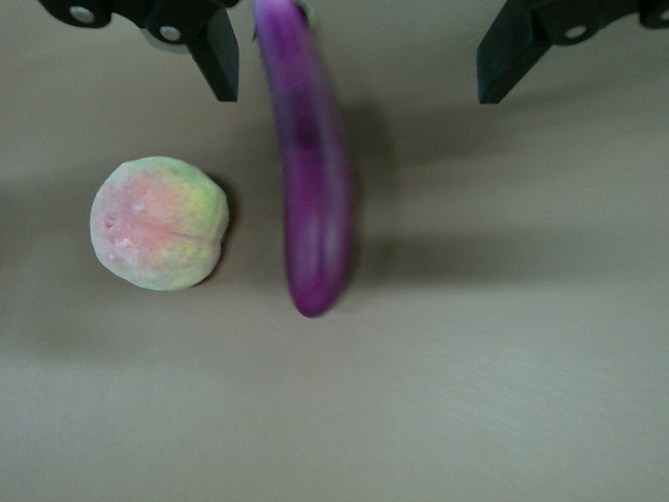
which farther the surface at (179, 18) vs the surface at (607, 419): surface at (607, 419)
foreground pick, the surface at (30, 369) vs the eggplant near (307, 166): eggplant near (307, 166)
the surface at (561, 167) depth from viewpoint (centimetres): 21
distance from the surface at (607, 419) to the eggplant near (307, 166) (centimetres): 20
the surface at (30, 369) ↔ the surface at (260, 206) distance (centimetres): 21
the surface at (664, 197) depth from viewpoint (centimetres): 20
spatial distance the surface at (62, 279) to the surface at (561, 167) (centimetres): 35
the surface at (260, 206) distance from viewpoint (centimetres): 27
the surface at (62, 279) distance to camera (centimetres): 30
